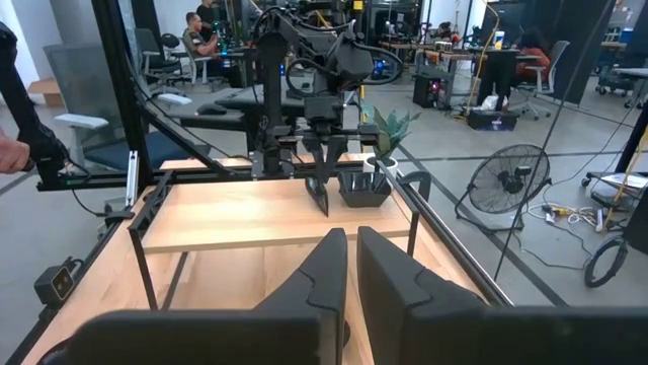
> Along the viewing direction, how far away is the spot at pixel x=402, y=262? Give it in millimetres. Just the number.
79
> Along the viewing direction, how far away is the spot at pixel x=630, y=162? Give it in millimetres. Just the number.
2647
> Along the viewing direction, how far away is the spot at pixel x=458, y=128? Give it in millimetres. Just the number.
4110
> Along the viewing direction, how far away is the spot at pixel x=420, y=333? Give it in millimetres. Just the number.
59
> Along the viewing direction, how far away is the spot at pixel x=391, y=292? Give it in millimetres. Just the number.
74
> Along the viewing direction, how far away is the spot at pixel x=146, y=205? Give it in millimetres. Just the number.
511
